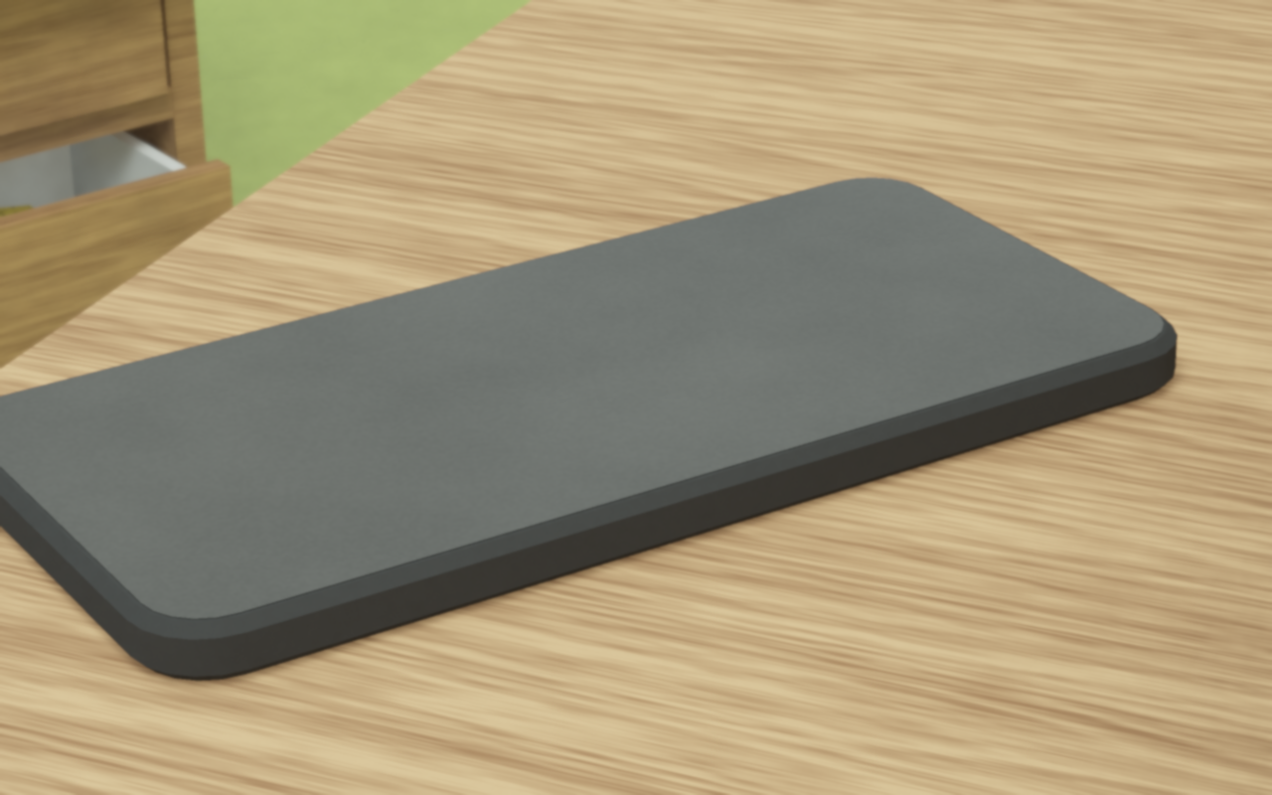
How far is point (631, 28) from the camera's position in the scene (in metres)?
0.616

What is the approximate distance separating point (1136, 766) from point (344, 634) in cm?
9.6

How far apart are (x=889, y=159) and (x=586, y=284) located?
8.3cm

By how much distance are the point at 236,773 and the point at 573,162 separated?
0.189m

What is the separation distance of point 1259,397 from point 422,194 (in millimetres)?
143

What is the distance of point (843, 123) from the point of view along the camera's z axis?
571 mm

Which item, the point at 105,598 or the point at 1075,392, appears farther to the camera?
the point at 1075,392

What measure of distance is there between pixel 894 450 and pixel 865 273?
0.050 metres

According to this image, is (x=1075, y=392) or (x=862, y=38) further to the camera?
(x=862, y=38)

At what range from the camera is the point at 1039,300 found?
1.589 feet

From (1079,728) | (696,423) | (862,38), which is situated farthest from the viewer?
(862,38)

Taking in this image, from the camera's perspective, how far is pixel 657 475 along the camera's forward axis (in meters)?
0.438

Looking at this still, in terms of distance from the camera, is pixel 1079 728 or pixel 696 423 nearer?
pixel 1079 728

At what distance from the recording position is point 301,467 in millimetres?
441

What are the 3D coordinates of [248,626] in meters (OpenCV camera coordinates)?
(-0.046, 0.027, 0.407)

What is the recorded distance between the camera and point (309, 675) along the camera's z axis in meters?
0.410

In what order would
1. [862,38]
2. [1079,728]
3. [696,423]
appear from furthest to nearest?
[862,38], [696,423], [1079,728]

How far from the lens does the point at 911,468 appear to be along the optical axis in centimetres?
45.5

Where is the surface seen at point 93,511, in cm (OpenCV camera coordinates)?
(-6.8, 1.4, 43.1)

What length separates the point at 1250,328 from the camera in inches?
19.47

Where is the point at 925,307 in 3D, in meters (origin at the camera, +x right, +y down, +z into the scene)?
(0.040, -0.013, 0.483)

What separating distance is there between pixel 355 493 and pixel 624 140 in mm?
146

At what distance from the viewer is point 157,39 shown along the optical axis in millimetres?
1817
